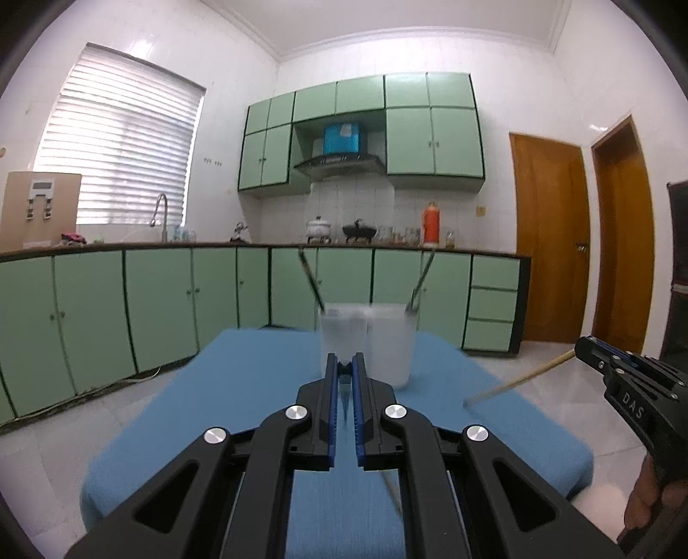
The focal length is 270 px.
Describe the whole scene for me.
This is a kitchen with pale green cabinets along the walls, a window with blinds on the left and wooden doors on the right. A table with a blue covering stands in the middle, with white containers and some thin sticks on it. Black gripper jaws reach in from the bottom, and a hand holds another black device at the right.

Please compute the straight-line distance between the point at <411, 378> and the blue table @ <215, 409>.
About 0.31 meters.

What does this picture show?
It shows a black gripper in front of a blue-covered table in a kitchen with green cabinets.

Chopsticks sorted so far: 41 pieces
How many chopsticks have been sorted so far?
41 pieces

